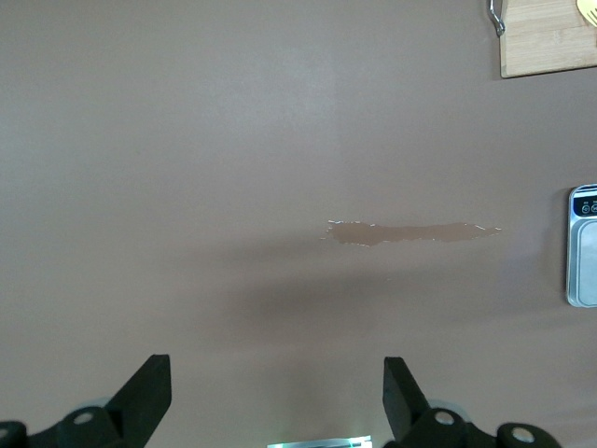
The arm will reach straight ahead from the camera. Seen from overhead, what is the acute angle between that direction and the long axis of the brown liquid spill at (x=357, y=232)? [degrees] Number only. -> 88
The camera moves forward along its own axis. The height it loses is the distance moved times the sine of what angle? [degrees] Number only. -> 79
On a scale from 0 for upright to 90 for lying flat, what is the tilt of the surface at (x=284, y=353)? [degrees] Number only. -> 90
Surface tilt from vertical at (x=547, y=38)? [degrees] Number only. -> 89
